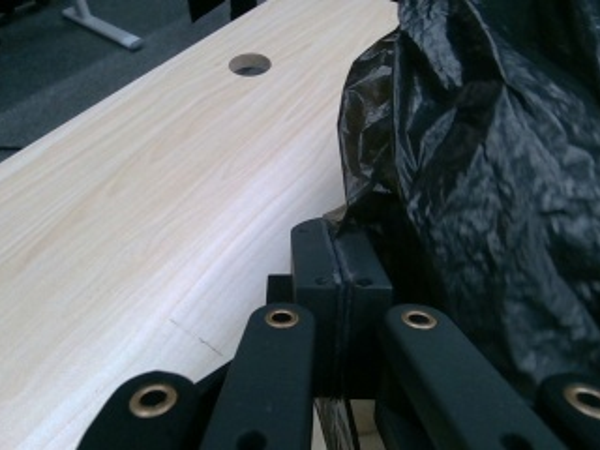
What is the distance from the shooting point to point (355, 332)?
0.08 meters

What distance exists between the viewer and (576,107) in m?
0.11

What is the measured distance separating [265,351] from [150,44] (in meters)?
1.97

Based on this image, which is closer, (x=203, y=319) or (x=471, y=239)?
(x=471, y=239)

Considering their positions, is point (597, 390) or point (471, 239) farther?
point (471, 239)

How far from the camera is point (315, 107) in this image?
42.8cm

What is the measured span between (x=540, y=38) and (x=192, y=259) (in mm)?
253

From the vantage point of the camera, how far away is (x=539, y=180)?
3.91 inches

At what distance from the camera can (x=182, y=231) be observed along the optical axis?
32.6 centimetres

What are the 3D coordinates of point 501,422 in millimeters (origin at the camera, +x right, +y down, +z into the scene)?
(24, 23, 48)

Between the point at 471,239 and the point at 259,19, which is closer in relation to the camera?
the point at 471,239

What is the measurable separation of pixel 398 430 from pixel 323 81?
0.44 meters

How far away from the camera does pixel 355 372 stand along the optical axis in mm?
81

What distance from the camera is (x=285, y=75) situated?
462 mm

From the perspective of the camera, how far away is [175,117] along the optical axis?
0.41m

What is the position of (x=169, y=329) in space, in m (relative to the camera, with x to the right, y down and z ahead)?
(-0.089, 0.071, 0.276)

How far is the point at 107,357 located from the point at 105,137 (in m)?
0.22

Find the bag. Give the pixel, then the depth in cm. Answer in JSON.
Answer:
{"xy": [527, 169], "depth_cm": 10.1}
